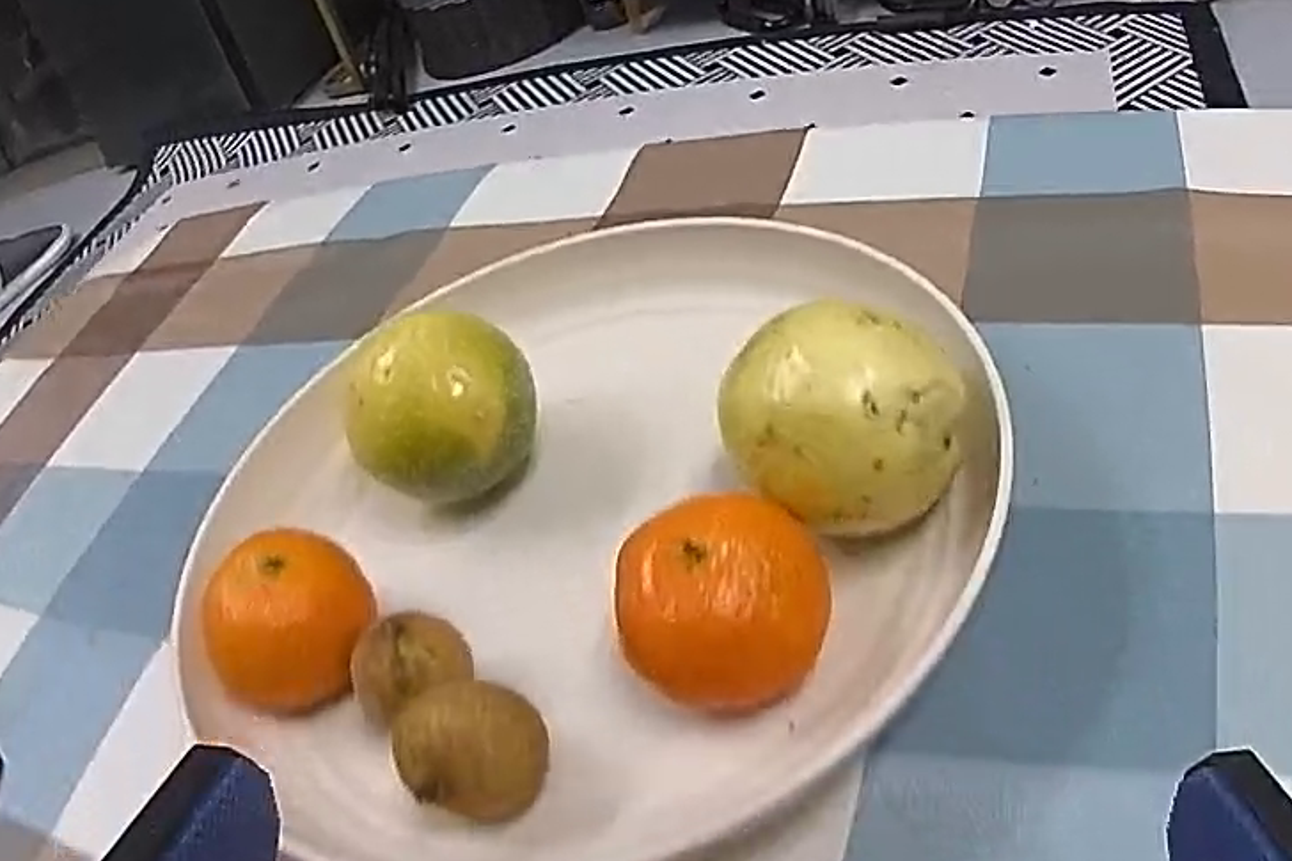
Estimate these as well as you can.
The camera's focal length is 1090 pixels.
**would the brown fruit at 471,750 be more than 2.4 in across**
no

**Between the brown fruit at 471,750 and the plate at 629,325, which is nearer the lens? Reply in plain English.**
In the comparison between the plate at 629,325 and the brown fruit at 471,750, the closer to the camera is the brown fruit.

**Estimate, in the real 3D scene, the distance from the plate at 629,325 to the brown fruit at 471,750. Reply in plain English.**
The actual distance between the plate at 629,325 and the brown fruit at 471,750 is close to 147 mm.

